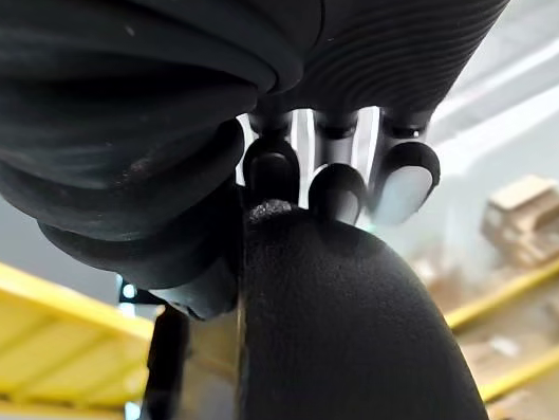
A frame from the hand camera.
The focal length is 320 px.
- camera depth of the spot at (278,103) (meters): 0.104
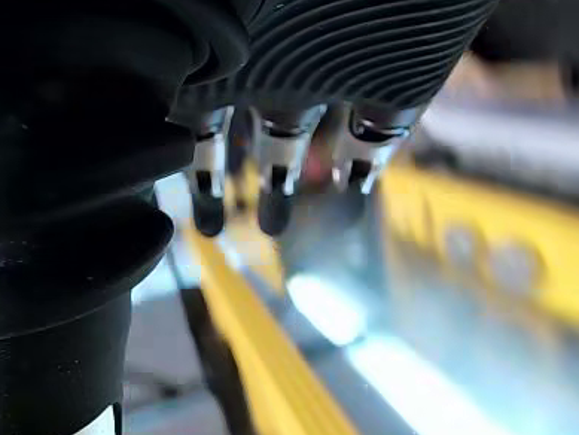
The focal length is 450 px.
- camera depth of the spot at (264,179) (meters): 0.203
